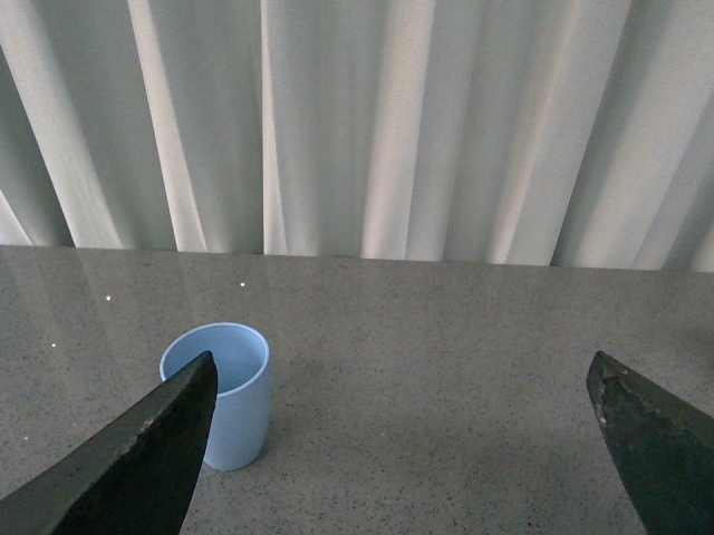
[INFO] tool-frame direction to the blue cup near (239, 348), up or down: down
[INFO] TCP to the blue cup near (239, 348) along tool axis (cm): 21.6
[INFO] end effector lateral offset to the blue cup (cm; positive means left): 10.7
